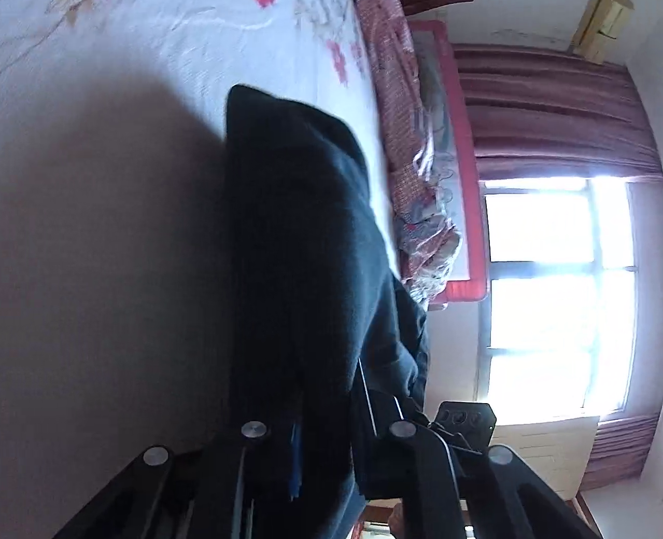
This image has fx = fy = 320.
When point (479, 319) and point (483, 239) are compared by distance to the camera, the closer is point (483, 239).
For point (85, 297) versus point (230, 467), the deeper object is point (85, 297).
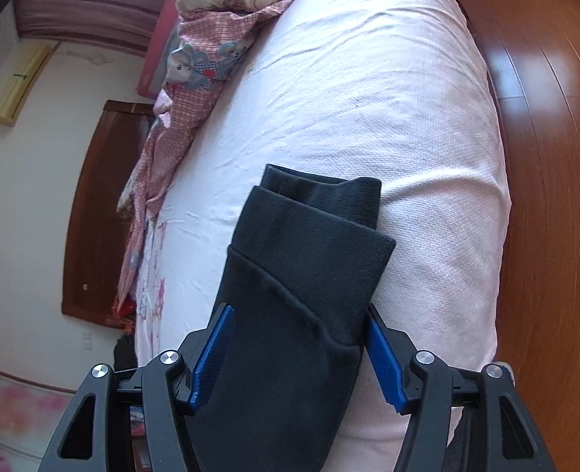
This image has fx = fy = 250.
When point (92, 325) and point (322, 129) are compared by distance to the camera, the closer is point (322, 129).
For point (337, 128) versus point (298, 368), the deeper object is point (337, 128).
